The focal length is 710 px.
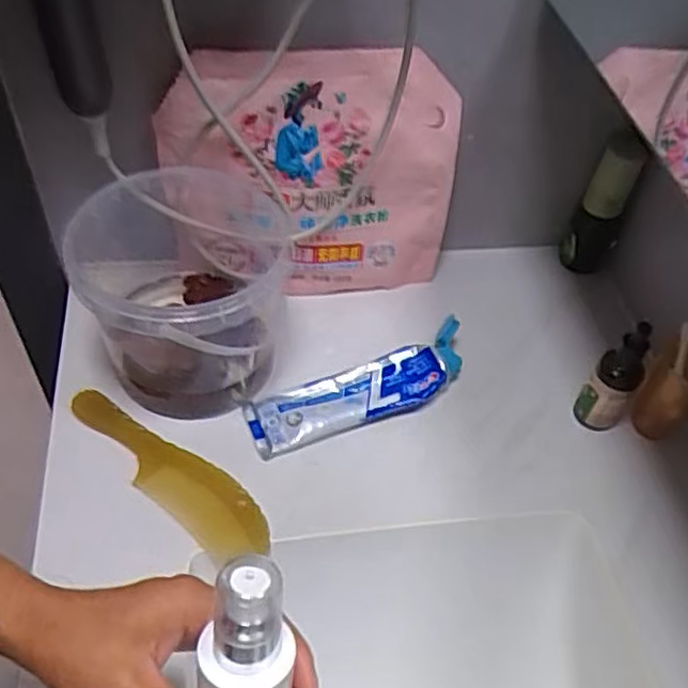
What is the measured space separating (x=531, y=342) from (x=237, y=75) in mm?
358

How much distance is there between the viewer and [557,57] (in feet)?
1.729

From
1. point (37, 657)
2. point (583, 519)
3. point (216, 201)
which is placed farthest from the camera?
point (216, 201)

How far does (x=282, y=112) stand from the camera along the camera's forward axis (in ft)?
1.835

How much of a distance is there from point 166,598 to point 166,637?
1.7cm

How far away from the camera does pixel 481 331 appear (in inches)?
26.81

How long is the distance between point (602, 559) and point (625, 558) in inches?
0.72

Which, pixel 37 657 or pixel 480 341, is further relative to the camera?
pixel 480 341

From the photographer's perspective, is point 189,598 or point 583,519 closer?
point 189,598

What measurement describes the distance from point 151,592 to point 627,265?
0.585 m

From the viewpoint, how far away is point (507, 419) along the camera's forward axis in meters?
0.610

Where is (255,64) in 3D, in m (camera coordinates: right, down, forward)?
(-0.066, -0.208, 0.542)

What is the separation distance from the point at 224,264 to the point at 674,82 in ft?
1.342

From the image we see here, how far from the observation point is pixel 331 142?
1.908 ft

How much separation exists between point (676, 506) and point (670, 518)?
0.011 metres

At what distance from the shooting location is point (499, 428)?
0.601m

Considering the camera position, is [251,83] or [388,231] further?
[388,231]

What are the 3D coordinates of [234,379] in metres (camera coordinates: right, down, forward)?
(-0.090, 0.030, 0.586)

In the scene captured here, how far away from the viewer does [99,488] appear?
53.9cm

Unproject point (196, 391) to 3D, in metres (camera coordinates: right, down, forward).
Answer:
(-0.119, 0.039, 0.573)

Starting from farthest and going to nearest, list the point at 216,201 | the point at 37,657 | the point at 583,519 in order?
the point at 216,201 → the point at 583,519 → the point at 37,657

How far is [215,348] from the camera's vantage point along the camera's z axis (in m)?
0.500

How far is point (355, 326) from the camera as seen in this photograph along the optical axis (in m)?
0.663
